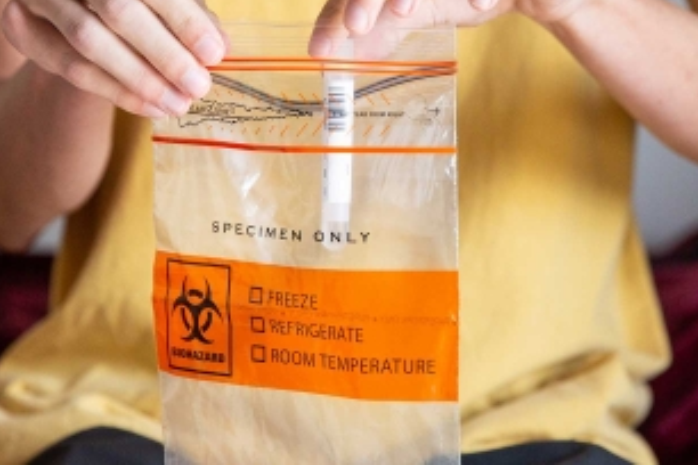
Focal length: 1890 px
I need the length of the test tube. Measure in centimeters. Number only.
8.6
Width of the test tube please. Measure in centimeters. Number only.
1.5
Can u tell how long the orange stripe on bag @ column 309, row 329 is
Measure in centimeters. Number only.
14.9
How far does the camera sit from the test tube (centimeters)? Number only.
93.2
